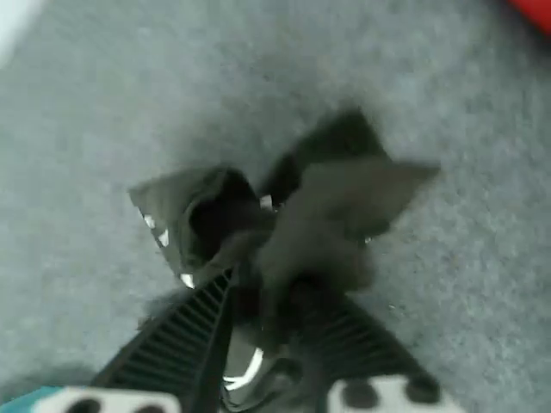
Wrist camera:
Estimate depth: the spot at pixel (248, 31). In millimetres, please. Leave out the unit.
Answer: 311
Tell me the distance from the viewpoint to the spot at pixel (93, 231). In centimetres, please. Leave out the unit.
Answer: 32.2
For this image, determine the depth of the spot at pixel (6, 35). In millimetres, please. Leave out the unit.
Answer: 355
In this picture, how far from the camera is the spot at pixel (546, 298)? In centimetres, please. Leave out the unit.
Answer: 25.6
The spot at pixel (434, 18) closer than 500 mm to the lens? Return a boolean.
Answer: true
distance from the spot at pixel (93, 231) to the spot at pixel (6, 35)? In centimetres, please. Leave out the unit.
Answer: 20.5
